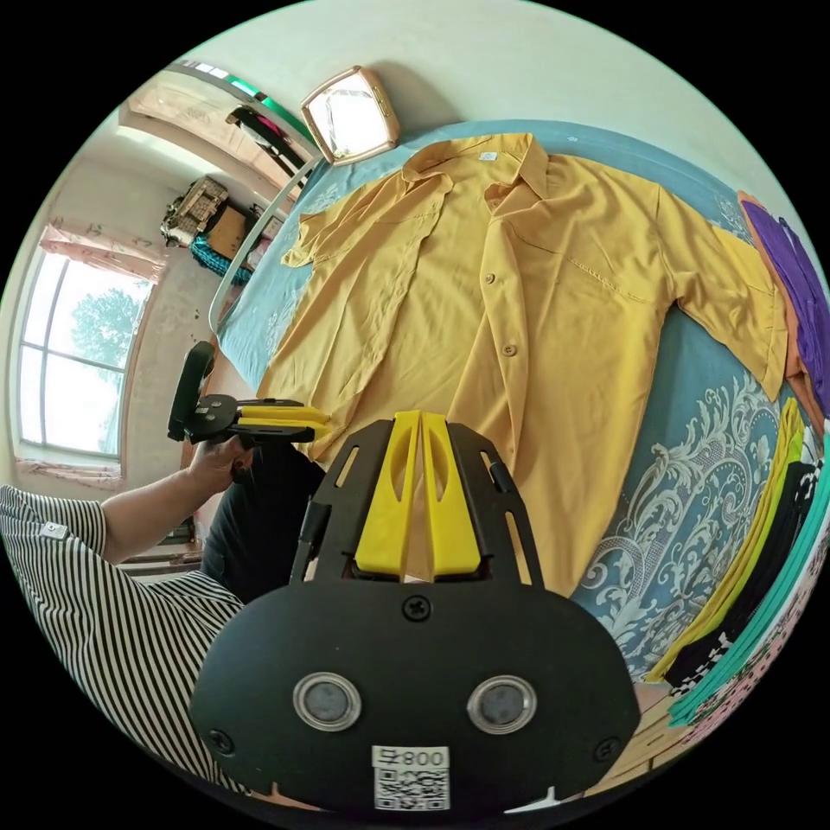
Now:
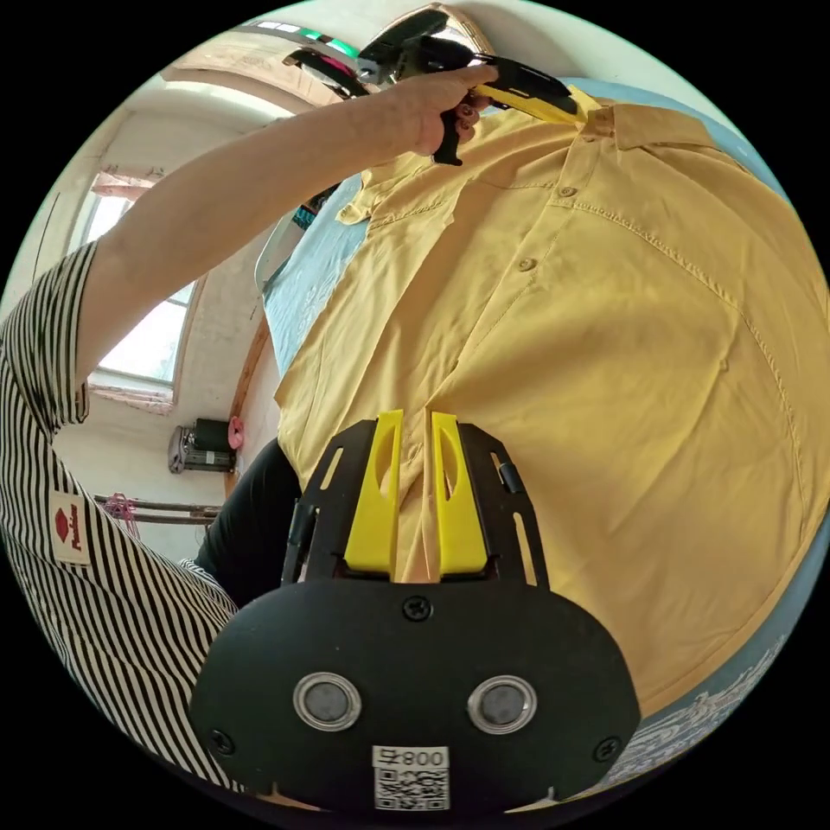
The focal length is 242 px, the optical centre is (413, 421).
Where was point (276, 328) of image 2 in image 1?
[239, 356]
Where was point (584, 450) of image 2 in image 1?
[463, 331]
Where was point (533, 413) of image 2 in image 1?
[435, 327]
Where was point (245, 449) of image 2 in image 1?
[203, 512]
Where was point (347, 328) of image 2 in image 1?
[315, 328]
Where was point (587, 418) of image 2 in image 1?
[460, 319]
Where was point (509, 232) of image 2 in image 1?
[409, 252]
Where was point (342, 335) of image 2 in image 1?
[311, 334]
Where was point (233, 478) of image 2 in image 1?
[196, 547]
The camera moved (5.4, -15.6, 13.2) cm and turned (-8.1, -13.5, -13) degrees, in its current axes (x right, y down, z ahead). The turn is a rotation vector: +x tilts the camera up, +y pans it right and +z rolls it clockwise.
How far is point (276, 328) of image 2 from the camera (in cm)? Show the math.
In image 1: (239, 356)
Lens distortion: too large to triangulate
Depth ~ 61.1 cm
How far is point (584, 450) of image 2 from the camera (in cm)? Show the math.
In image 1: (463, 331)
Lens distortion: too large to triangulate
Depth ~ 13.5 cm
